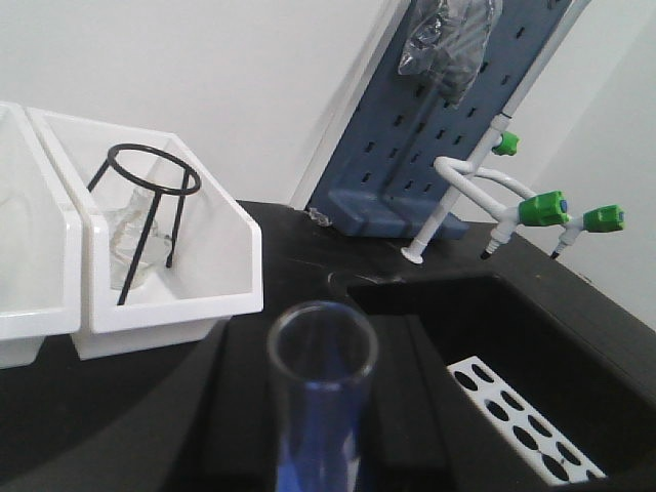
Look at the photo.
Of point (569, 388) and point (490, 29), the one sitting further away is point (569, 388).
Of point (298, 383) and point (642, 157), the one with the larger depth is point (642, 157).
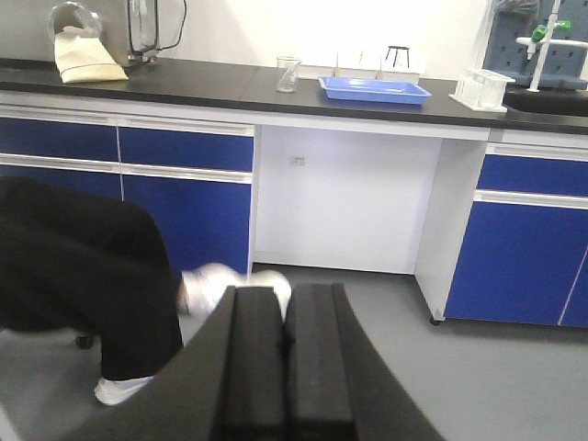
Of point (265, 134) and point (463, 403), the one sitting further away is point (265, 134).
Of point (20, 105) and point (346, 30), the one with the larger depth is point (346, 30).
